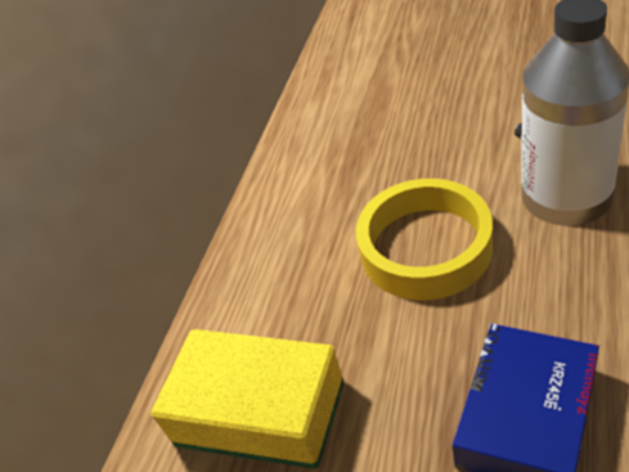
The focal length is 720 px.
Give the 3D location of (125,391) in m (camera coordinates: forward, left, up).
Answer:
(0.783, 0.196, -0.163)

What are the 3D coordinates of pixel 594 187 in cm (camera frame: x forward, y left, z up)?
(46.6, -18.7, 3.3)

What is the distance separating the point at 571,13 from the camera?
1.334ft

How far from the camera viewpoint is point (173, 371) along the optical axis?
16.79 inches

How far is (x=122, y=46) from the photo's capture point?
74.7 cm

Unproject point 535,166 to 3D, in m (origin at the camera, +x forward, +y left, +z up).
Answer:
(0.471, -0.148, 0.047)

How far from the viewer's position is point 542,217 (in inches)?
19.62

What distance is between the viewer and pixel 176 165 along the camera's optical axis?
858 millimetres

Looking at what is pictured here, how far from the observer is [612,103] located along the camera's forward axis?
0.421 meters

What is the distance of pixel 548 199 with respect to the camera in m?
0.482

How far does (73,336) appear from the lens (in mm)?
699

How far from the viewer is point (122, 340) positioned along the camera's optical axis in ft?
2.539
